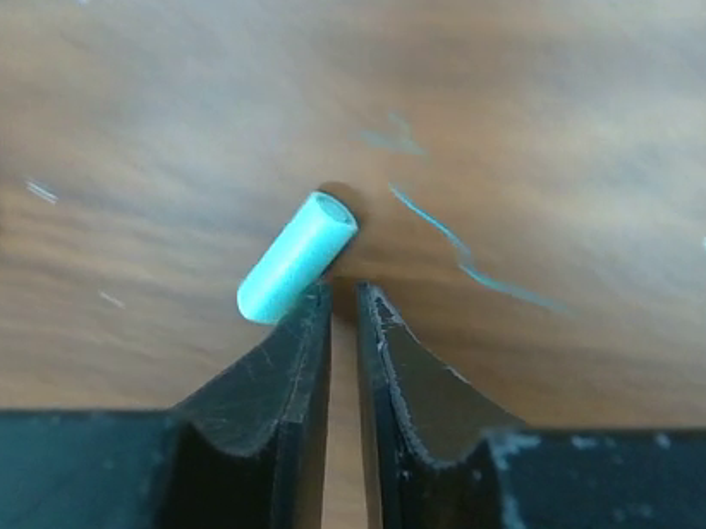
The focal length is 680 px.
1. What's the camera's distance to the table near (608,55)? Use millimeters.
Maybe 128 millimeters.
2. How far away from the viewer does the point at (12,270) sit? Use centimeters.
About 16.6 centimeters.
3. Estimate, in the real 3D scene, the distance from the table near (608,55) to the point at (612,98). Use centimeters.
Around 0.8 centimeters, point to point.
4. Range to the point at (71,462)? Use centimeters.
Looks like 3.3 centimeters.
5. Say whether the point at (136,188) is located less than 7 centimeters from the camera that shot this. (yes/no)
no
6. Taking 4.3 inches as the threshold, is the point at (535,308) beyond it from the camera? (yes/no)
yes
